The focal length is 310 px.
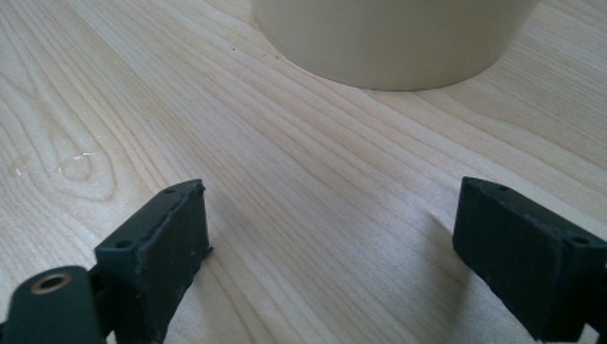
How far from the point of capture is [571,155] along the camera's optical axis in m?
0.118

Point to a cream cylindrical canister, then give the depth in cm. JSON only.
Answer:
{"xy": [387, 35], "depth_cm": 11.2}

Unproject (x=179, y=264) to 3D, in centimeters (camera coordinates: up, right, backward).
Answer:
(-2.0, -2.7, -6.8)

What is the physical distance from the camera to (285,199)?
10.9 cm

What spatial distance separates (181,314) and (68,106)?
10.2cm

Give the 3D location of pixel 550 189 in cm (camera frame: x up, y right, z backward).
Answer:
(-0.7, 8.9, -11.1)

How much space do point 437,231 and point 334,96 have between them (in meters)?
0.067

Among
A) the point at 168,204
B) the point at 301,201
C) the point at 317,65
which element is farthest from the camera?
the point at 317,65

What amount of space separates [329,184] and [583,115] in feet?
0.361

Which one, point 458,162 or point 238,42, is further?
point 238,42

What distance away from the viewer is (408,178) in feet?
0.372

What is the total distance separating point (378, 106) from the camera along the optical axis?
0.130m

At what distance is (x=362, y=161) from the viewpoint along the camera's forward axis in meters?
0.117

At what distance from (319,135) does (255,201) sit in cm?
3.7

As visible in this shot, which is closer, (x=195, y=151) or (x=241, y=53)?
(x=195, y=151)

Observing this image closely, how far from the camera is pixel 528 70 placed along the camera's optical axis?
0.139 metres

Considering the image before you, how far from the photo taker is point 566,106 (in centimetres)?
12.9

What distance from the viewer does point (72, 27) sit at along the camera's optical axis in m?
0.155
